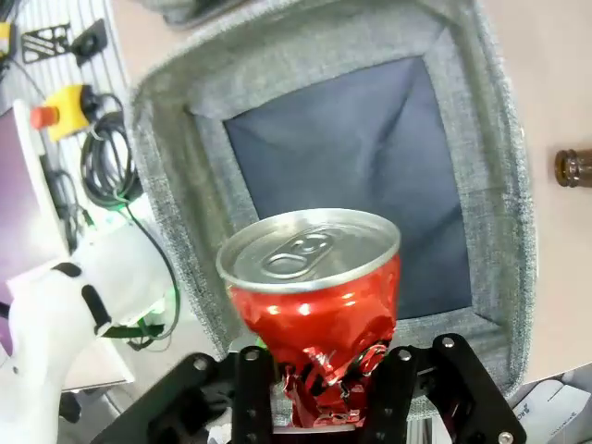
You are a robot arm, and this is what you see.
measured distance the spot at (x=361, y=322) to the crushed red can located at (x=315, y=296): 0.017 m
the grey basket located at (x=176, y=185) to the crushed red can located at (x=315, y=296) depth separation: 0.124 m
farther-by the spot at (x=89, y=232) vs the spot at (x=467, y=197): 0.259 m
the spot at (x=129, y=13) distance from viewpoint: 0.252 m
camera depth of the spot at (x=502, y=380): 0.195 m
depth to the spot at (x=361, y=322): 0.102 m
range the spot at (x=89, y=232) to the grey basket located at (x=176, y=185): 0.366 m
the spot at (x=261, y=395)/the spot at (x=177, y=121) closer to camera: the spot at (x=261, y=395)
